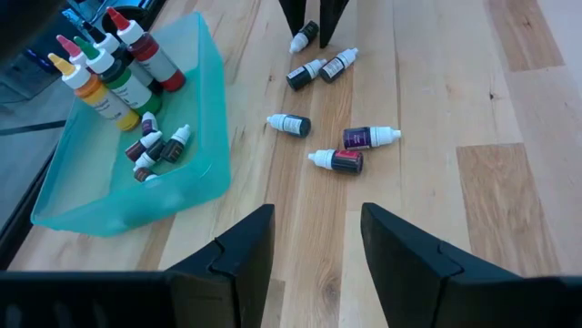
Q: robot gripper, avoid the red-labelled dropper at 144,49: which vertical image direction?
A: Down.
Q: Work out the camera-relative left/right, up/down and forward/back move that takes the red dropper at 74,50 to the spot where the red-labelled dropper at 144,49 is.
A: 81 millimetres to the right / 5 millimetres up / 11 millimetres forward.
